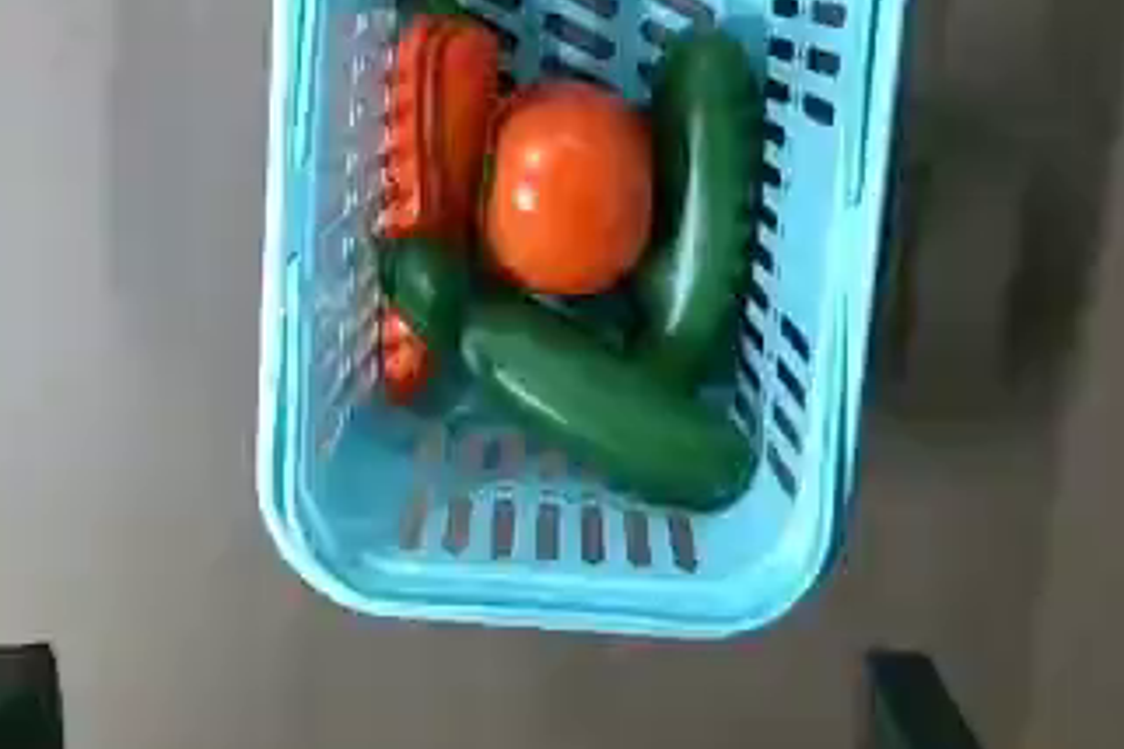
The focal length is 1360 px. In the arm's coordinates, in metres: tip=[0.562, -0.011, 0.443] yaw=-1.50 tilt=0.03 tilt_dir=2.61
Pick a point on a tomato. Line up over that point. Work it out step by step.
Tomato: pixel (572, 194)
Where the gripper would land: (541, 197)
Offset right in the picture ~ 0.012 m
Offset up in the picture ~ 0.000 m
Picture right, in the arm's axes = (cos(yaw), sin(yaw)) = (cos(-1.50), sin(-1.50)) = (0.071, -0.997)
Picture up, in the arm's axes = (-sin(yaw), cos(yaw)) = (0.997, 0.071)
Move = offset right * picture right + offset up * picture up = 0.012 * (0.071, -0.997) + 0.000 * (0.997, 0.071) = (0.001, -0.012) m
Goal = tip + move = (0.562, -0.011) + (0.001, -0.012) = (0.563, -0.023) m
Distance to move = sqrt(0.001**2 + (-0.012)**2) = 0.012 m
Lined up to begin with (within 0.02 m)? 0.012 < 0.02, so yes
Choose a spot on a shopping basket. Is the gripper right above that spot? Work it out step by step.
Shopping basket: pixel (838, 222)
Where the gripper would land: (541, 197)
Offset right in the picture ~ 0.098 m
Offset up in the picture ~ 0.001 m
Picture right, in the arm's axes = (cos(yaw), sin(yaw)) = (cos(-1.50), sin(-1.50)) = (0.071, -0.997)
Picture up, in the arm's axes = (-sin(yaw), cos(yaw)) = (0.997, 0.071)
Move = offset right * picture right + offset up * picture up = 0.098 * (0.071, -0.997) + 0.001 * (0.997, 0.071) = (0.008, -0.098) m
Goal = tip + move = (0.562, -0.011) + (0.008, -0.098) = (0.570, -0.109) m
Distance to move = sqrt(0.008**2 + (-0.098)**2) = 0.098 m
Lined up (within 0.02 m)? 0.098 >= 0.02, so no
